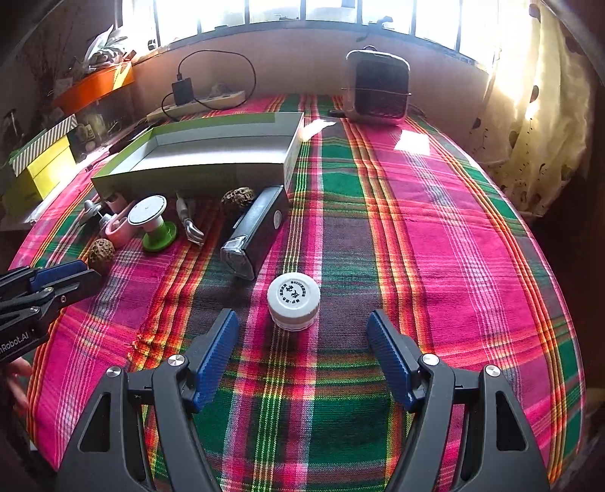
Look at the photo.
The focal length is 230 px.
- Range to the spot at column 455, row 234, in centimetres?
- 17 cm
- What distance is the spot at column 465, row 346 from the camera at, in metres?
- 0.11 m
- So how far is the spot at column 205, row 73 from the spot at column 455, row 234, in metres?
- 0.68 m
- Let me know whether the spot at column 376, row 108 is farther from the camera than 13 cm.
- Yes
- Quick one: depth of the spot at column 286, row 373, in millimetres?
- 104 mm
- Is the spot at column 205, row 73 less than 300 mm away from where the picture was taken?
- No
